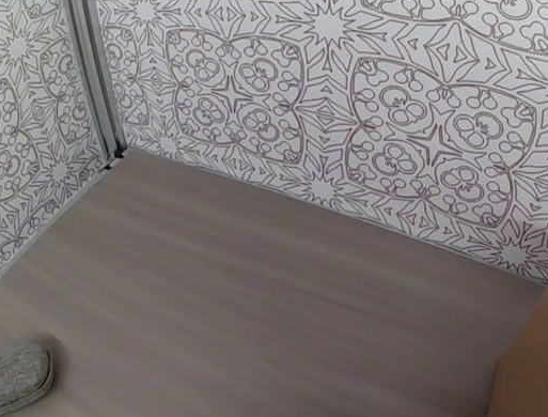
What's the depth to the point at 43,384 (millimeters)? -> ~349 millimeters
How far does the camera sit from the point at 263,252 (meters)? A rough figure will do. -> ~0.48 meters
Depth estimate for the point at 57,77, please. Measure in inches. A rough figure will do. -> ~22 inches
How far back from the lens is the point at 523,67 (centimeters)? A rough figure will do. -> ~34 centimeters
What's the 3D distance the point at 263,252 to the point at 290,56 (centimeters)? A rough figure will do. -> ~21 centimeters
